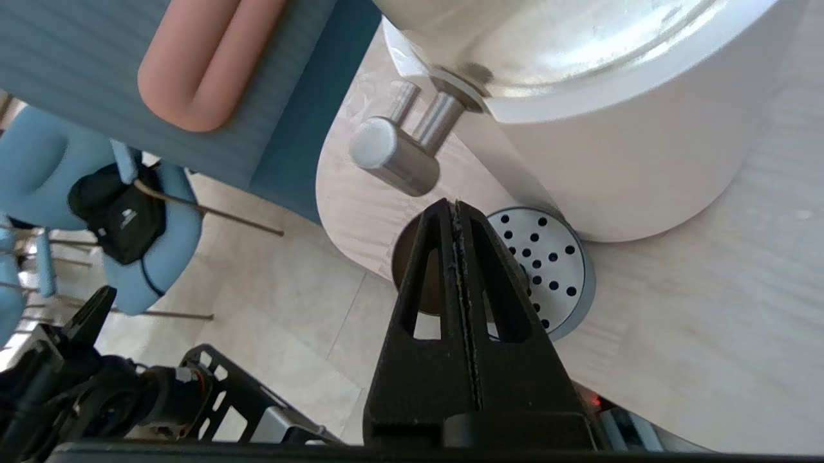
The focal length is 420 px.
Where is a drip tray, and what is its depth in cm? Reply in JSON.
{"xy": [553, 264], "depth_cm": 34.5}
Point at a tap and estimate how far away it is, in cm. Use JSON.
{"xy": [393, 157], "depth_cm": 18.8}
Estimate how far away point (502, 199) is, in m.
0.44
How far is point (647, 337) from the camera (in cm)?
33.8
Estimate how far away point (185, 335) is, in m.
1.96
